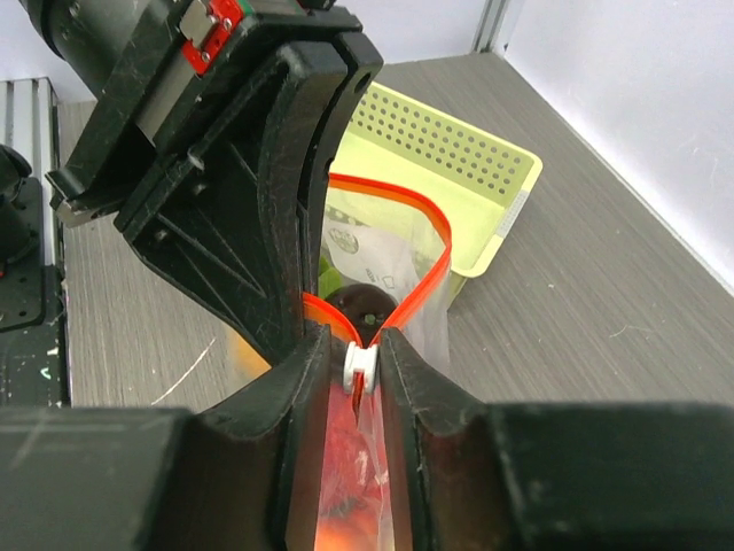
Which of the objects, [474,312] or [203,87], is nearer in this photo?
[203,87]

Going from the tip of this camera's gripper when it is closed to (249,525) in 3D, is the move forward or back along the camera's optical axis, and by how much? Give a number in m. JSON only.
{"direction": "back", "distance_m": 0.090}

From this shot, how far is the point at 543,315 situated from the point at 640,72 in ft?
1.234

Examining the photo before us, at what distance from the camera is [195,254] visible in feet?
0.548

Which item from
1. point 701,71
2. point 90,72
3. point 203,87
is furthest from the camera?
point 701,71

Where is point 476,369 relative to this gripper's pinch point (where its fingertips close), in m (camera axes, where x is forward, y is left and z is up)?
(0.290, -0.115, -0.068)

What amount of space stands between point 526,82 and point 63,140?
70.1cm

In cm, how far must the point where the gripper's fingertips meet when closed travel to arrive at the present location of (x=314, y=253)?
3.9

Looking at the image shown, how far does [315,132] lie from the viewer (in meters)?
0.141

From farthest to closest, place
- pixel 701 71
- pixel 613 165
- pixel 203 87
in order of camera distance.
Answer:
pixel 613 165 > pixel 701 71 > pixel 203 87

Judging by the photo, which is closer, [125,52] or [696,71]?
[125,52]

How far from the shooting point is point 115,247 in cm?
47.7

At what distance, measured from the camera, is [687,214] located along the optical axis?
1.909ft

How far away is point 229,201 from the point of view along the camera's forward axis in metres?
0.149

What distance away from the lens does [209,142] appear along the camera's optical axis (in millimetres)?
127

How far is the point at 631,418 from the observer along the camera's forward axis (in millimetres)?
34

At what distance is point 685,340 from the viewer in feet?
1.589

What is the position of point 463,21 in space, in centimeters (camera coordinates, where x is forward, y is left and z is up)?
(79.8, -18.4, 46.3)

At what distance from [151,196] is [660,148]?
666 millimetres

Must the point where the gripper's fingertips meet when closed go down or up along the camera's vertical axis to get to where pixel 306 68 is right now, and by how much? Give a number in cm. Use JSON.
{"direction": "up", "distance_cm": 7.0}

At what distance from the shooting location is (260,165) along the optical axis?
0.126 metres

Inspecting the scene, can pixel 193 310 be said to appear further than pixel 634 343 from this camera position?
No

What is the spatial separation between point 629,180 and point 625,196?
40 millimetres

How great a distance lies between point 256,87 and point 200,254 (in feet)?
0.236

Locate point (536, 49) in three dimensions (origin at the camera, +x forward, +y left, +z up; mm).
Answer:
(746, -293, 385)

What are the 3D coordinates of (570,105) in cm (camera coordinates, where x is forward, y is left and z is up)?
(70.6, -33.1, 27.7)

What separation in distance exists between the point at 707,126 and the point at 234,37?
2.086 feet
